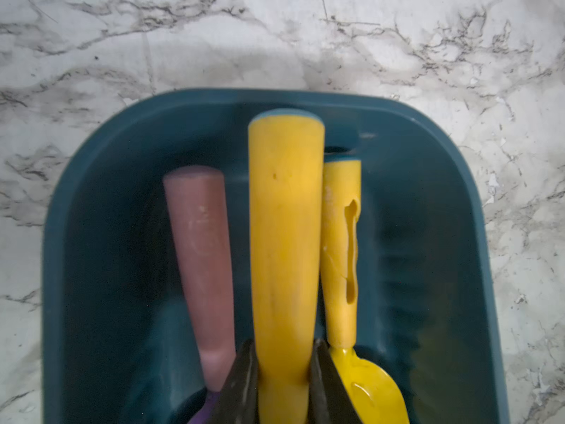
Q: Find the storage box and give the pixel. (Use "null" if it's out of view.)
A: (x=85, y=176)
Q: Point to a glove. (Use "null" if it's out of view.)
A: null
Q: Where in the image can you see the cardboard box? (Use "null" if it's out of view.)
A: null
